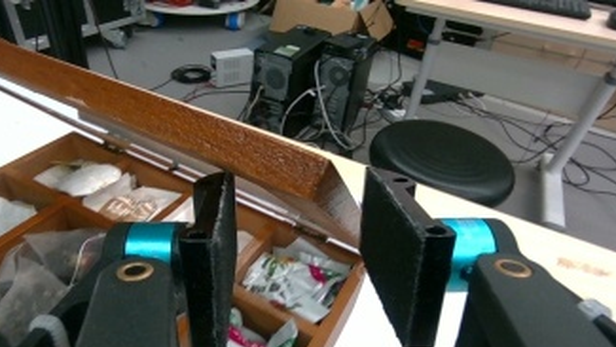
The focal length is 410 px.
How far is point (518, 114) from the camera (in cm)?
211.3
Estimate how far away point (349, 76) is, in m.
1.616
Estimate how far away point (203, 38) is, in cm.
252.0
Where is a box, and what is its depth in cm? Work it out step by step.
Location: (336, 19)
Endpoints: (271, 19), (391, 19)
Apparent span = 391 - 271 = 120 px
Physical span: about 70.0 cm
Depth = focal length * physical span / apparent span = 410 * 70.0 / 120 = 239.2 cm
